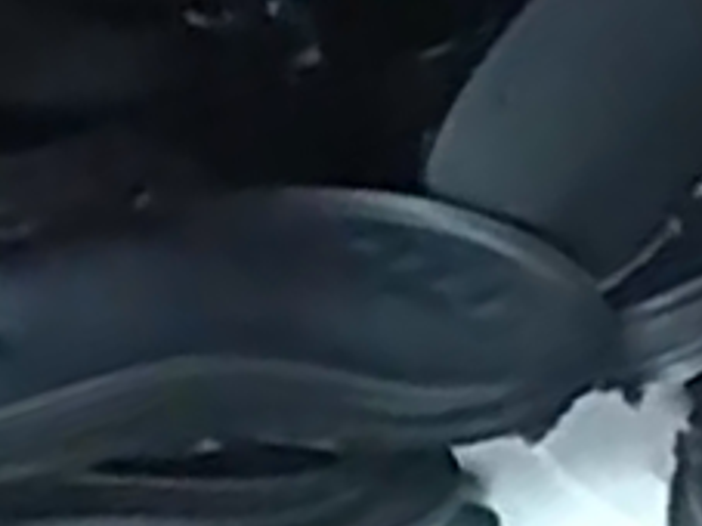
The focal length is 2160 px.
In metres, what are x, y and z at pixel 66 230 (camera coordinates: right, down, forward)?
(-0.066, -0.008, 0.505)

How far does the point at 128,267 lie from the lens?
0.51 meters

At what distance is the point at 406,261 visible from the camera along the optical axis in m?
0.56

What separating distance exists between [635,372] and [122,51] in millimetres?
157

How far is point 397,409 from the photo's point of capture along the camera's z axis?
50.9 centimetres

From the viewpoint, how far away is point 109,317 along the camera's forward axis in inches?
19.78

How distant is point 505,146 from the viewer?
57.3cm

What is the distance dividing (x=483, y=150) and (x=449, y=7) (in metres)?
0.04

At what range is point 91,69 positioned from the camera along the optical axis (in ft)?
1.70

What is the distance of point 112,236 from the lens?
512 millimetres

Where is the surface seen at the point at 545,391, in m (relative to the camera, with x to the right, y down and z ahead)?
(0.048, 0.032, 0.531)

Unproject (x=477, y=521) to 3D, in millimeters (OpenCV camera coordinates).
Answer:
(32, 64, 536)

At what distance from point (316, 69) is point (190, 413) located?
194mm

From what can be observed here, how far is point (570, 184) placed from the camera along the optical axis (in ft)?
1.91

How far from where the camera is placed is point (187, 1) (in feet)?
1.68
